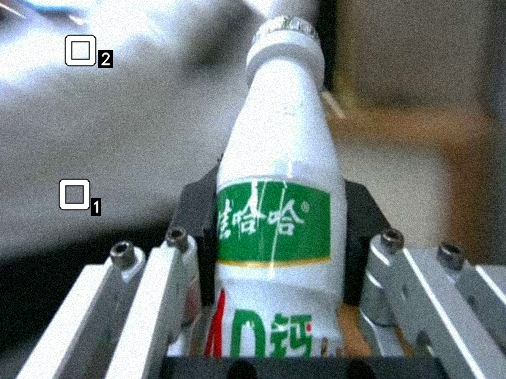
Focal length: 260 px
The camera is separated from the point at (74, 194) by 354 mm.
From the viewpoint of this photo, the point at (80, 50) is 349 mm away.
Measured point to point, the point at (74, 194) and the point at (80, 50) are 146 mm apart.
